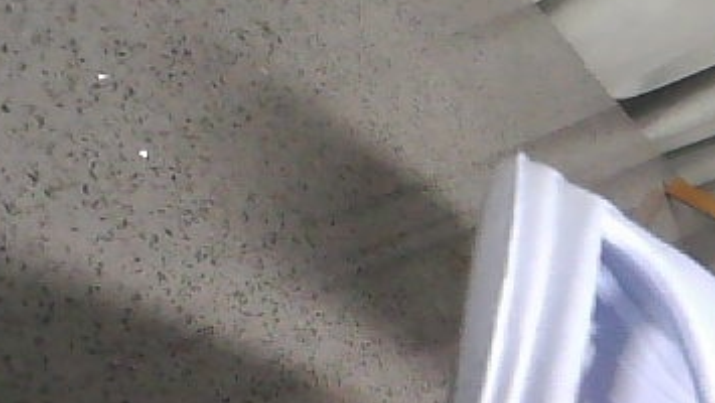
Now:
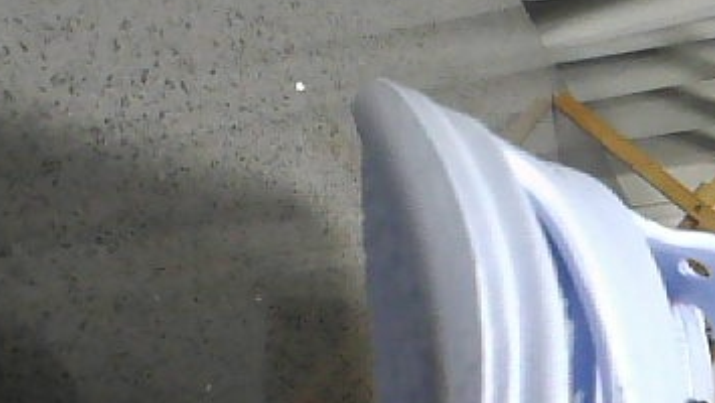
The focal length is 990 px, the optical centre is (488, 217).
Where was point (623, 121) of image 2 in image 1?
out of view
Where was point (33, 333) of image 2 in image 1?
out of view
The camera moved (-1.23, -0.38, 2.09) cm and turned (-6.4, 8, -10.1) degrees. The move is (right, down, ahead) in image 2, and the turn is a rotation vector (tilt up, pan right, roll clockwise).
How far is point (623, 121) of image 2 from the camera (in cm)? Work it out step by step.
Same point in image 1: out of view, so can't triangulate
Depth by eye ≈ 117.7 cm
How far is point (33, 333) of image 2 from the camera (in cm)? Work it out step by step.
Same point in image 1: out of view, so can't triangulate
Depth by eye ≈ 27.3 cm
